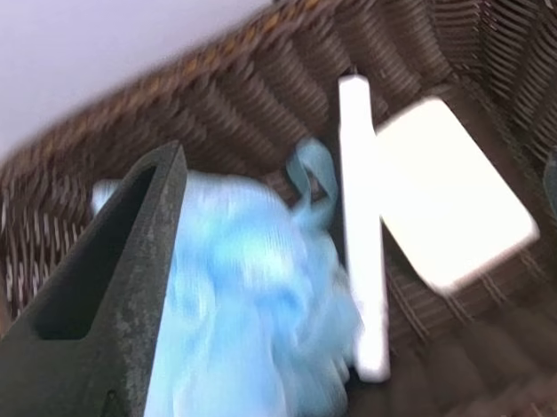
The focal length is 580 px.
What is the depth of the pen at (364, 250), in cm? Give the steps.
True span ≈ 15.5 cm
Edges: (352, 74), (373, 381)
Span in pixels = √((373 − 352)² + (381 − 74)²) = 308 px
Depth = focal length × true span / span in pixels = 580 × 15.5 / 308 = 29.2 cm
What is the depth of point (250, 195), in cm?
25.6
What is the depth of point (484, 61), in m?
0.300
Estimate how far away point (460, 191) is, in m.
0.279
